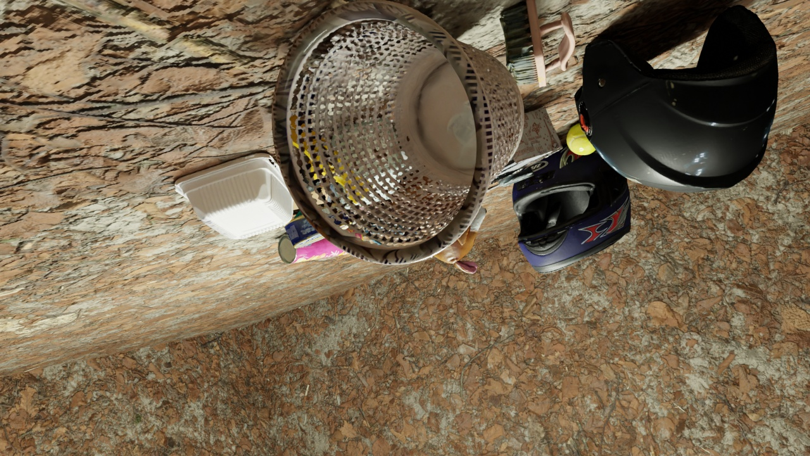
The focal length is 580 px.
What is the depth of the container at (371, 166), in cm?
80.9
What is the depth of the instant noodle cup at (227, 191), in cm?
83.2
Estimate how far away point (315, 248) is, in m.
1.339
